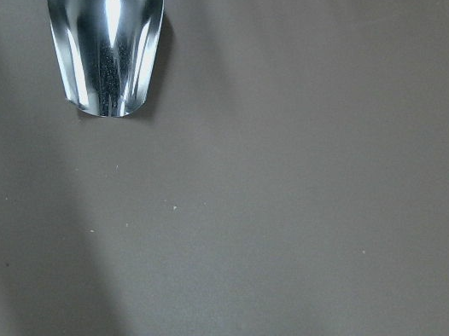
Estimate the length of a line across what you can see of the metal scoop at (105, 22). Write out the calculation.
True size ~ 9.1 cm
Opposite edges: (50, 22), (161, 22)
Size in the image = 161 - 50 = 111 px
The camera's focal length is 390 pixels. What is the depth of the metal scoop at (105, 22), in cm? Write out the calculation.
Depth = focal length * true size / size in the image = 390 * 9.1 / 111 = 32.0 cm
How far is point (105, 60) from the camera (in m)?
0.337
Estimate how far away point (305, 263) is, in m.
0.367
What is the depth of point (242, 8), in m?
0.369
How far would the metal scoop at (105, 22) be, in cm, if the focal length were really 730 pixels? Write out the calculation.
Depth = focal length * true size / size in the image = 730 * 9.1 / 111 = 59.8 cm
